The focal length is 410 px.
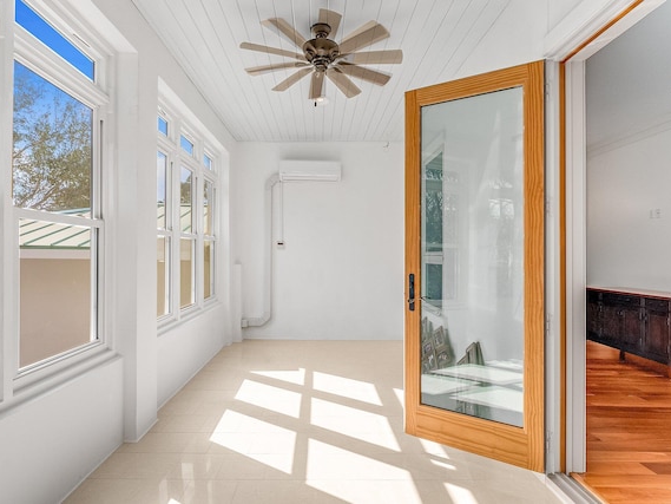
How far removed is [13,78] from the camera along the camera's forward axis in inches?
72.9

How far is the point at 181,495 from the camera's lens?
2.09 m

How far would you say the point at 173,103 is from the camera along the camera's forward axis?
11.9ft

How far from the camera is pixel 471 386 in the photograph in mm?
2719

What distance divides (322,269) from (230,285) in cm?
133

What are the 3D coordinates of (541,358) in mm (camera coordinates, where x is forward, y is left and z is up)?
(2354, -1168, -602)

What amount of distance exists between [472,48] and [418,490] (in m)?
3.13

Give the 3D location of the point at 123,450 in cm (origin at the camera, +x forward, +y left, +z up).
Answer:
(256, 134, -125)

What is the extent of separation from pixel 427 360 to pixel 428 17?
2.35m

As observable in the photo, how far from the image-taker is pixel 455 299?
111 inches

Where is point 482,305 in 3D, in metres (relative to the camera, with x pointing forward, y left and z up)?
(2.73, -0.97, -0.35)

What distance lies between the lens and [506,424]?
2.50m

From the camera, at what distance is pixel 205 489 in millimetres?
2151

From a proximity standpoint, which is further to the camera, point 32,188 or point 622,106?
point 622,106

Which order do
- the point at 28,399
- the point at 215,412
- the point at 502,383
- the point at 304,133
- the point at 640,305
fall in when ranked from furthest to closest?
the point at 304,133, the point at 640,305, the point at 215,412, the point at 502,383, the point at 28,399

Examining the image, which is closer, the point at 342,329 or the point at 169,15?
the point at 169,15

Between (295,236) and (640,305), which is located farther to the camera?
(295,236)

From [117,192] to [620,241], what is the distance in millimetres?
5909

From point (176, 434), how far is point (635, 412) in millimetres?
3422

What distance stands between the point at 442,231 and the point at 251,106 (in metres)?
2.75

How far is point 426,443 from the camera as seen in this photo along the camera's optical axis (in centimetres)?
274

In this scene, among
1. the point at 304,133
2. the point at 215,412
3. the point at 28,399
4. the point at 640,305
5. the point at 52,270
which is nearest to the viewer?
the point at 28,399

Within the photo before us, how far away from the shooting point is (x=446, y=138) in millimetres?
2814
